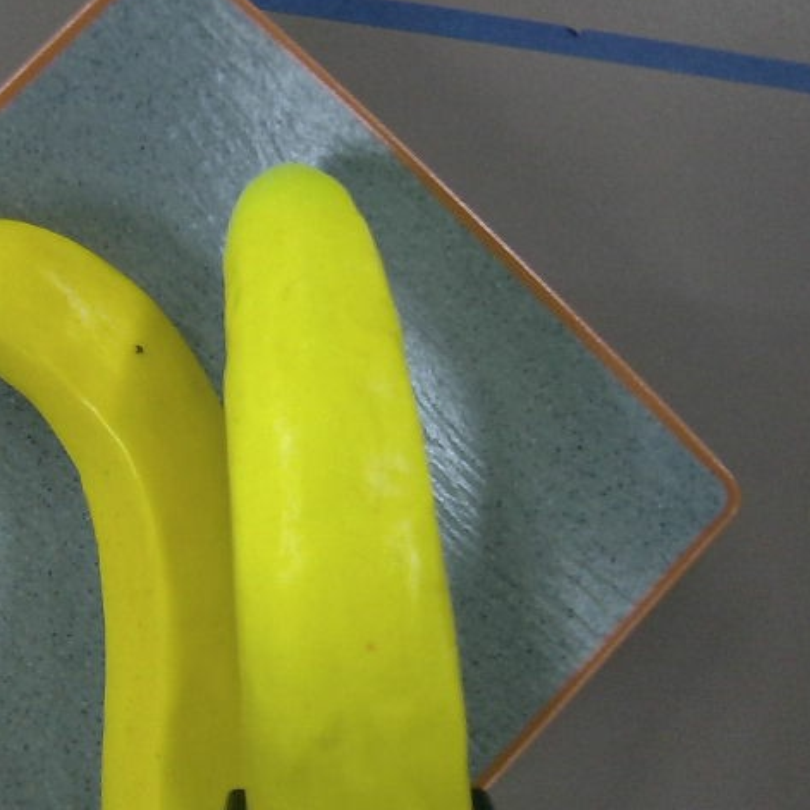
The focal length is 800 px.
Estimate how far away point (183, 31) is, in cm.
20.5
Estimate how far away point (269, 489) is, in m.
0.13
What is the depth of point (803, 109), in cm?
27.6
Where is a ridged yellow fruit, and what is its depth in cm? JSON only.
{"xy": [353, 711], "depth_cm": 11.8}
